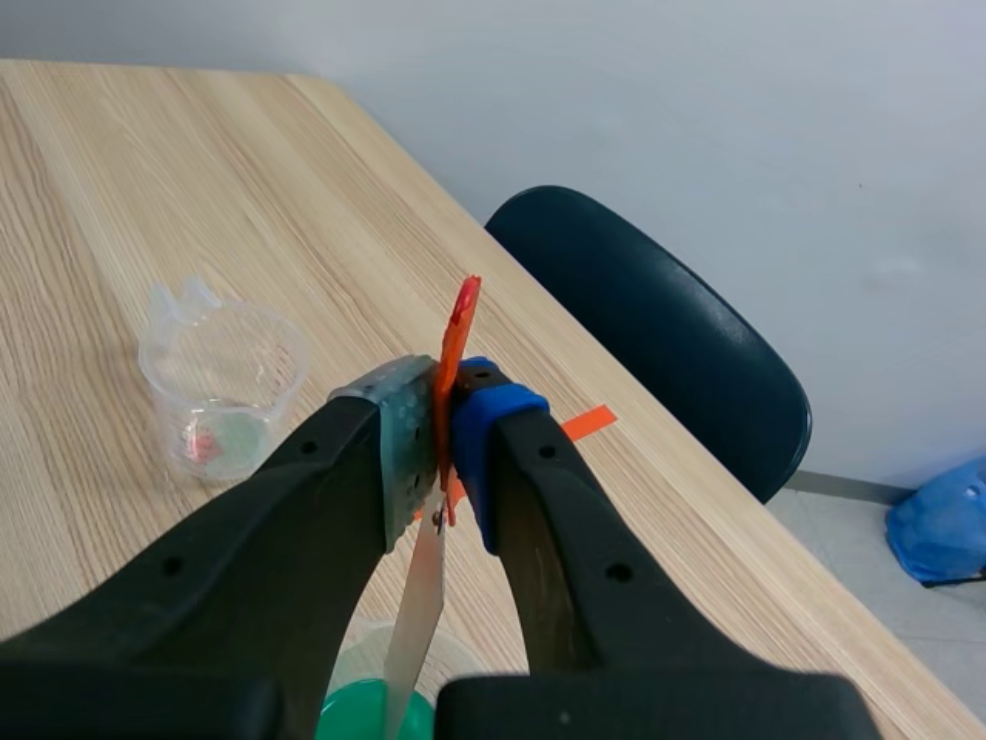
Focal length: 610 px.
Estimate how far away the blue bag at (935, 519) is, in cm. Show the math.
True size ≈ 27.9 cm
Opposite edges: (935, 478), (935, 580)
Size in pixels = 580 - 478 = 102 px
Distance = focal length * true size / size in pixels = 610 * 27.9 / 102 = 166.9 cm
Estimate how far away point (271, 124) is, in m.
0.721
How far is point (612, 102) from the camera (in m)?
0.913
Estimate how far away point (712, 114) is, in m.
0.936
